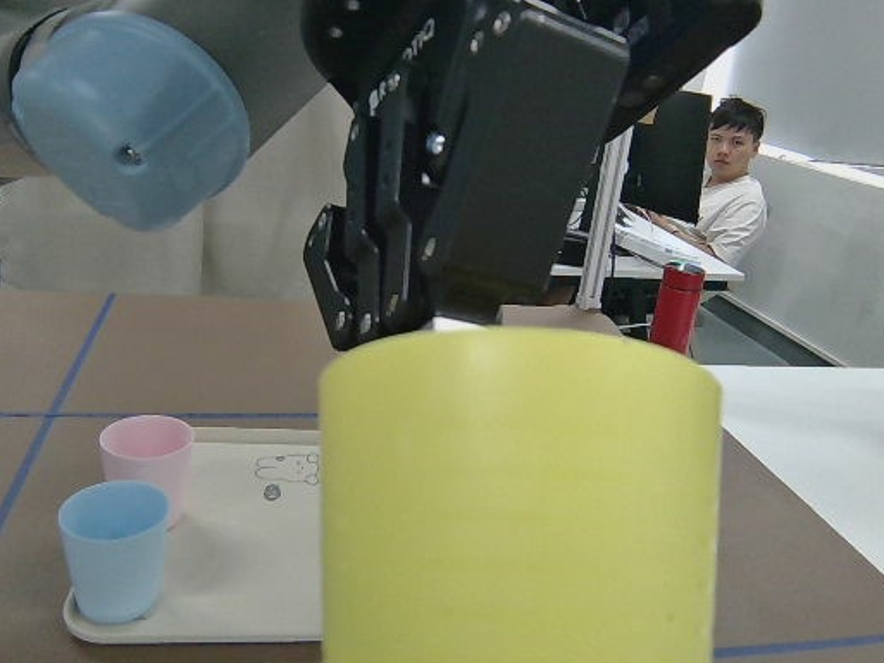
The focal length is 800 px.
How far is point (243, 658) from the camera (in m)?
0.58
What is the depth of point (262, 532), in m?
0.72
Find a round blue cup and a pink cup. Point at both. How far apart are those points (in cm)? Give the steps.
Round blue cup: pixel (112, 522), depth ≈ 61.7 cm
Pink cup: pixel (147, 446), depth ≈ 73.1 cm
Gap in the image plane ≈ 4.3 cm
Depth gap = 73.1 - 61.7 = 11.4 cm
Total distance = √(gap in the image plane² + depth gap²) = √(4.3² + 11.4²) = 12.2 cm
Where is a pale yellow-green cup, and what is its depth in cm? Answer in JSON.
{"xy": [521, 476], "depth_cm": 12.8}
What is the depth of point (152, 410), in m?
0.91
